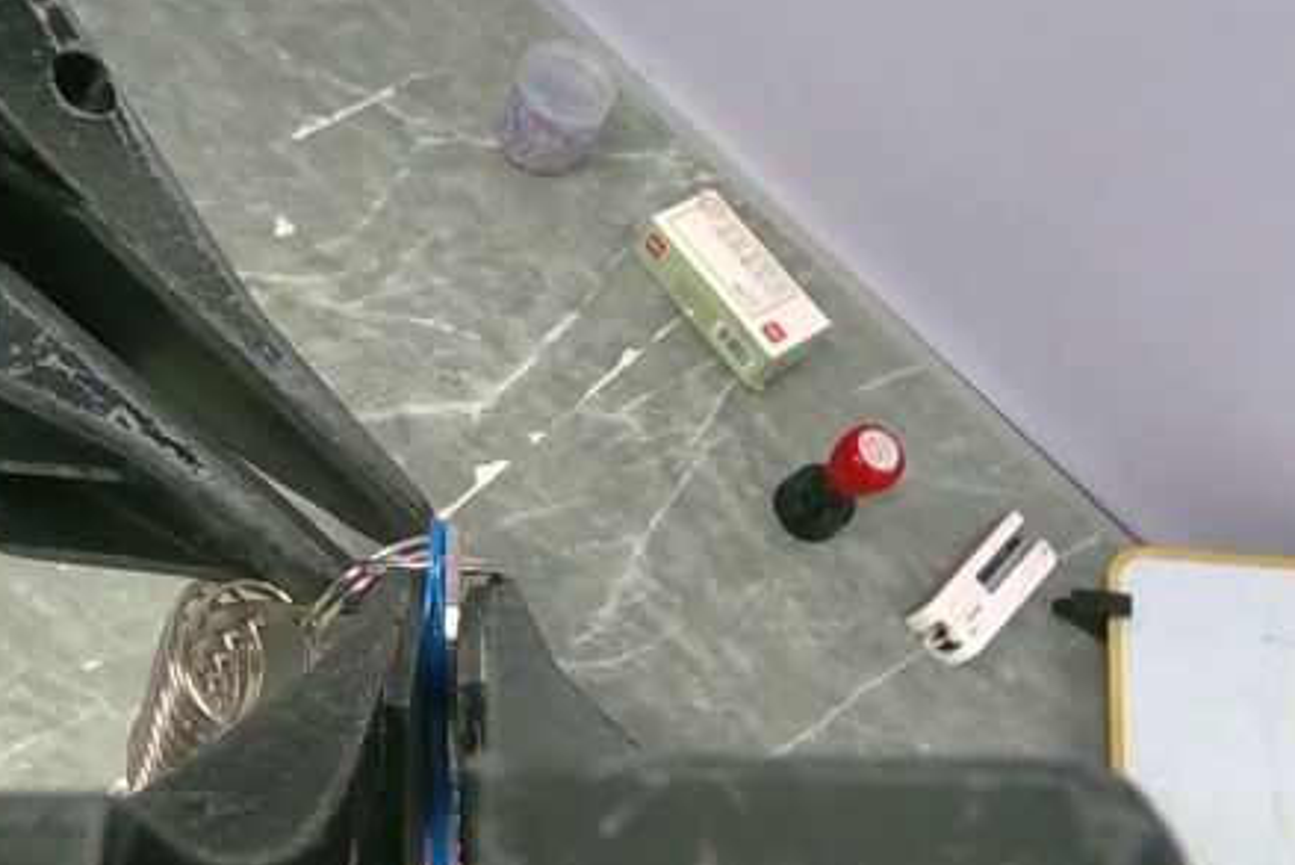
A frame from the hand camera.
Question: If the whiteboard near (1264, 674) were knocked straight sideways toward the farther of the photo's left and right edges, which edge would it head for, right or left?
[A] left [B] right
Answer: A

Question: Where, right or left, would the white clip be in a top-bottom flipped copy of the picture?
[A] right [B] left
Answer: A

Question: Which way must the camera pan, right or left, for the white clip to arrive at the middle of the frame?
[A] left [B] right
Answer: B

